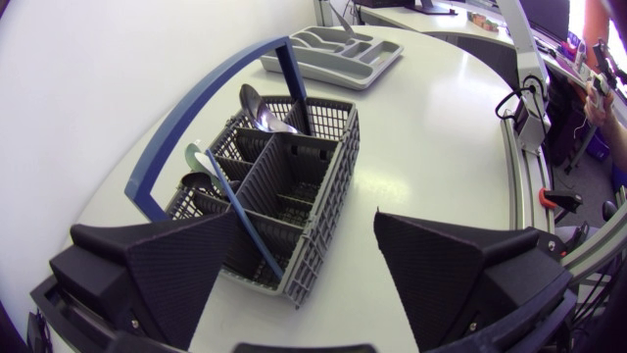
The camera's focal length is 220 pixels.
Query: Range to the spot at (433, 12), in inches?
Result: About 36.7 in.
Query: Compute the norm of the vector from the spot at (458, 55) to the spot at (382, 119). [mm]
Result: 482 mm or so.
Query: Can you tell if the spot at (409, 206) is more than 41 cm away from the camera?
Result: no
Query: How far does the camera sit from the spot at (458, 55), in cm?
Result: Somewhere near 55.3 cm.
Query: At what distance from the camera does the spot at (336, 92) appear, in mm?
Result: I'd estimate 484 mm.
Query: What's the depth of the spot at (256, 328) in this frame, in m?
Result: Its depth is about 0.205 m.
